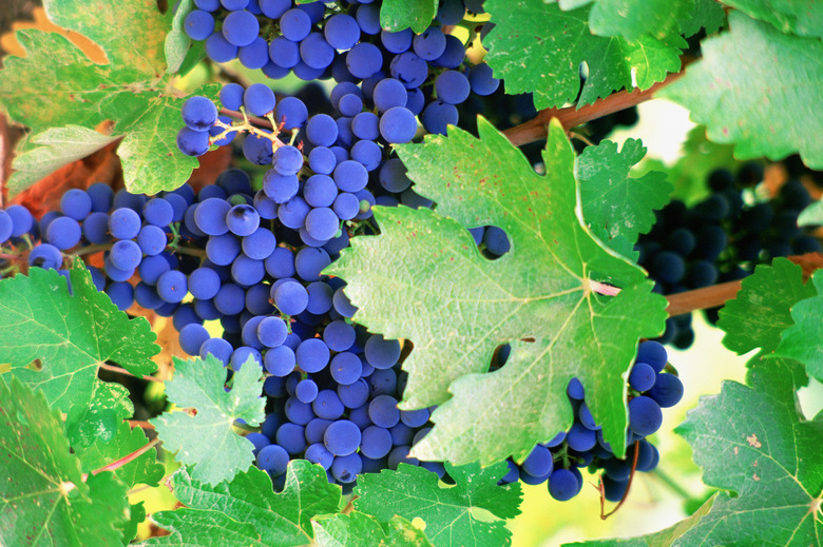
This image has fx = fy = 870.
The estimated depth of the green grape leaf at (499, 298) from the camera is 30.6 centimeters.
Between the grape bunch at (722, 239) and the vine stem at (586, 112), the one that comes first in depth is the vine stem.
The difference in camera distance, the point at (692, 362) minus the point at (433, 6), is 21.4 centimeters.
